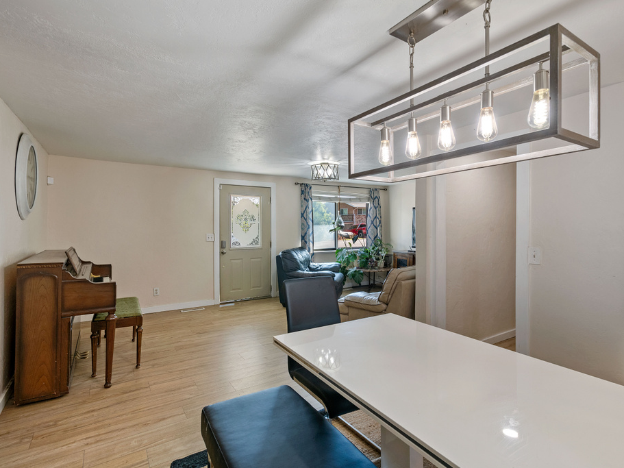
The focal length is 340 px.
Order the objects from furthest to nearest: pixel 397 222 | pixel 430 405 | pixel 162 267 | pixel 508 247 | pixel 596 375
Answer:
pixel 397 222
pixel 162 267
pixel 508 247
pixel 596 375
pixel 430 405

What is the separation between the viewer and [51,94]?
238 centimetres

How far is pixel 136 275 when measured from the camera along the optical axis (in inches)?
198

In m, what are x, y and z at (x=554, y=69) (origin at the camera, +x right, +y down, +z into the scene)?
(0.63, -0.42, 0.87)

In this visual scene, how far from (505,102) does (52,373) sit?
156 inches

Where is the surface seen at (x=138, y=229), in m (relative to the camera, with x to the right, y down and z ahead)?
(-2.53, -0.07, 5.05)

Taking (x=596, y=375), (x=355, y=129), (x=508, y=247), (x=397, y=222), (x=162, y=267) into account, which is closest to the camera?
(x=596, y=375)

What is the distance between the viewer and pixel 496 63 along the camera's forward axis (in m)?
1.95

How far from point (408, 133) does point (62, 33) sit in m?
1.67

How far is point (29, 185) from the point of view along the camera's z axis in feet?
10.7

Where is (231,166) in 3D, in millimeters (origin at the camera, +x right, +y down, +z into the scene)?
(-1201, -1020, 5157)

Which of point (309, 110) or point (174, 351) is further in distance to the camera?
point (174, 351)

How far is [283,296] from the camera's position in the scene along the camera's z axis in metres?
5.46

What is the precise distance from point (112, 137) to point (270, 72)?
234cm

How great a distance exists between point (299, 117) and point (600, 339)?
270 cm

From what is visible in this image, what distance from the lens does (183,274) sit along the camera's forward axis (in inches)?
213

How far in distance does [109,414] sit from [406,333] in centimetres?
215

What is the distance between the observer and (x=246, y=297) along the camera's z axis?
6.02 meters

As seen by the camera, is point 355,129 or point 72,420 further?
point 355,129

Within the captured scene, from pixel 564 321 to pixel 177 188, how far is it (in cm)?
506

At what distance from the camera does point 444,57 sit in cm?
184

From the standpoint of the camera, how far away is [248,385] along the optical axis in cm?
280

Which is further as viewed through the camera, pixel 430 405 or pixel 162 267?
pixel 162 267
